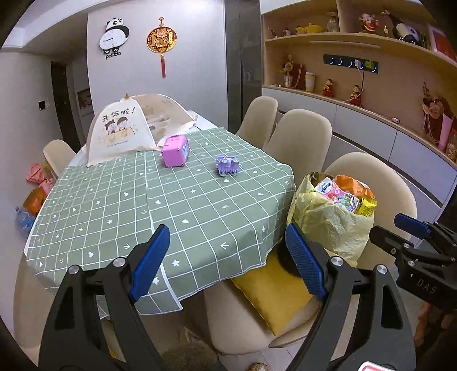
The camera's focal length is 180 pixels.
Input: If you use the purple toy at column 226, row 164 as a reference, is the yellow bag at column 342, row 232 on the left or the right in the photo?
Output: right
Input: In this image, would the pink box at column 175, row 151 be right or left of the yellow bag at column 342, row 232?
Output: left
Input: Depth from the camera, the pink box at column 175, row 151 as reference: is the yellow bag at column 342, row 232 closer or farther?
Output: closer
